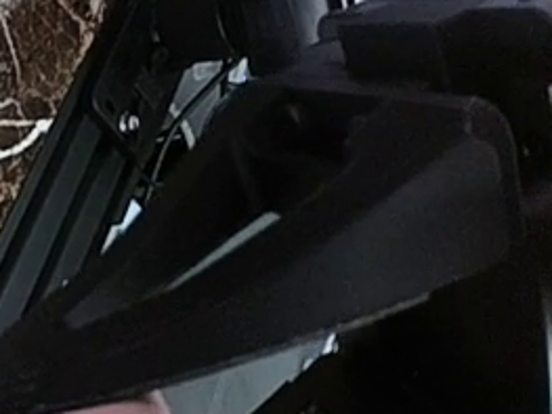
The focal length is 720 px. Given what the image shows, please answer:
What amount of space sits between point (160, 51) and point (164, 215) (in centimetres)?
37.3

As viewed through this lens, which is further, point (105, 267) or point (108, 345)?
point (105, 267)

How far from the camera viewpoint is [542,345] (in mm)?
104

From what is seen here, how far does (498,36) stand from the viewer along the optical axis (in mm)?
104

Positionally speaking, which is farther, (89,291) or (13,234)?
(13,234)

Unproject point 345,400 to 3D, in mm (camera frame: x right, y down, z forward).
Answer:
(16, 41, 151)

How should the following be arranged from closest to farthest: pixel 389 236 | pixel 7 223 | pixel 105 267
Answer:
pixel 389 236, pixel 105 267, pixel 7 223

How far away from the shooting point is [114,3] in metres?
0.45

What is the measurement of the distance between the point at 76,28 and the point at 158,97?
8.3 cm

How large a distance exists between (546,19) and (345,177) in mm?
38

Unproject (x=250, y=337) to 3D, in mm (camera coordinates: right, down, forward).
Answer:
(-3, 16, 91)

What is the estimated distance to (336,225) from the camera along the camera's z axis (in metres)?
0.09

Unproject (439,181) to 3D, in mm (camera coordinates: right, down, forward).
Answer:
(21, -3, 90)

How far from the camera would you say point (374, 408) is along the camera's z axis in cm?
14.7

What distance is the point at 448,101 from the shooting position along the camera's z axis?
0.09 metres

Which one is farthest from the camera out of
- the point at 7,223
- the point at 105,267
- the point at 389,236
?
the point at 7,223

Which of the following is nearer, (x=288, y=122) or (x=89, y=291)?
(x=89, y=291)

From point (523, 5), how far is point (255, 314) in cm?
5.9

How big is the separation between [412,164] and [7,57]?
32.9 cm

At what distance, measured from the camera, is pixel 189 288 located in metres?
0.09

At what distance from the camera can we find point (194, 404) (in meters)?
0.54

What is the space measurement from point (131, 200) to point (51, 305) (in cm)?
36.9

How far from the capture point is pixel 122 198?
18.12 inches
